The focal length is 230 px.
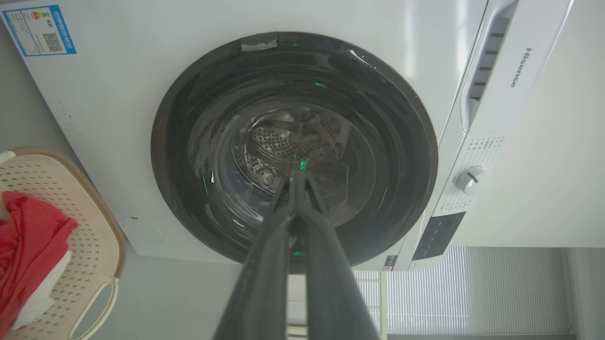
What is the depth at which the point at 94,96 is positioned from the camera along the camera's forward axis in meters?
0.41

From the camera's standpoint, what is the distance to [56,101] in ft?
1.37

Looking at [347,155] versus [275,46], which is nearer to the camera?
[275,46]

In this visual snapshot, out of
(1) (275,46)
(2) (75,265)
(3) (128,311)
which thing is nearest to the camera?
(1) (275,46)

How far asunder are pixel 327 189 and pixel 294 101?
0.730 ft

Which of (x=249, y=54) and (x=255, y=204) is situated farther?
(x=255, y=204)

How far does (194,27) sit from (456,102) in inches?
16.34

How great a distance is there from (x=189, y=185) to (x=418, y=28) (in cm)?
46.2

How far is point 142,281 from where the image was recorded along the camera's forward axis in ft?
2.27

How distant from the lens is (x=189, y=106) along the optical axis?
369 mm

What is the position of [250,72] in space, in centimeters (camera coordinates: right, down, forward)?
(-7.4, -12.9, 33.5)

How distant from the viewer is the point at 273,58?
1.057ft

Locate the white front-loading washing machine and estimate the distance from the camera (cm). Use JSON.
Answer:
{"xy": [118, 95], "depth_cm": 39.9}

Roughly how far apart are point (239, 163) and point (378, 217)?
30.9 cm

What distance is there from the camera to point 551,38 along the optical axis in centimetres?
31.4

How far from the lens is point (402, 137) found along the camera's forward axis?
37.4 centimetres

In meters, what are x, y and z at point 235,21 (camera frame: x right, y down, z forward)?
(-0.094, -0.197, 0.324)

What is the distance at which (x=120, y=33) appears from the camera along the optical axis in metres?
0.35
